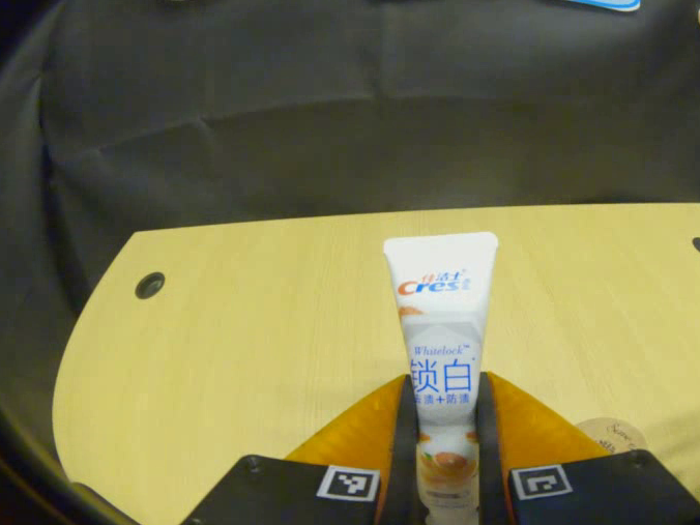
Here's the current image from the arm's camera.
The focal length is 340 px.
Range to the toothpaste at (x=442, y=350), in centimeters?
about 10.8 centimeters

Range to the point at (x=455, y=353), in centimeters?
about 10.8 centimeters

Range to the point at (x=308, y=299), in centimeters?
about 38.3 centimeters

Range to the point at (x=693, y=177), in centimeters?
about 35.9 centimeters

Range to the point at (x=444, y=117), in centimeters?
about 41.6 centimeters

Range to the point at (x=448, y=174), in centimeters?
about 48.5 centimeters

